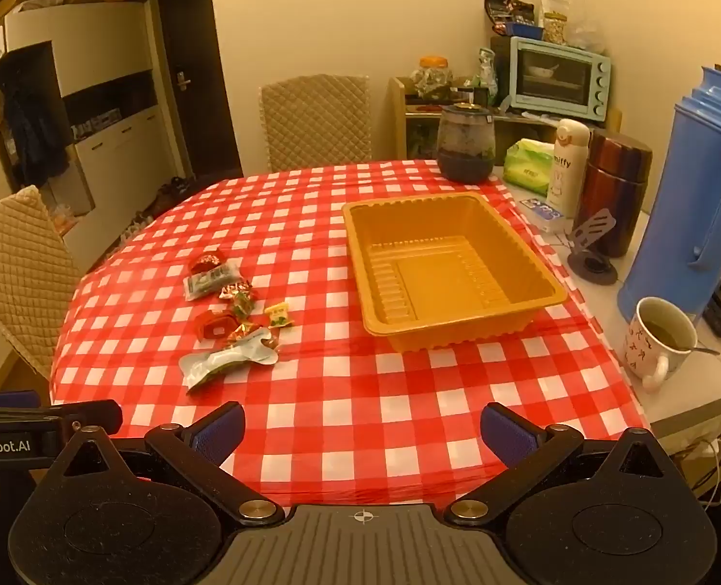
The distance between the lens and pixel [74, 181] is 1.73 meters.
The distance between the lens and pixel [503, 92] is 1.18 meters.
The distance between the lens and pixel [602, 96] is 1.04 meters.
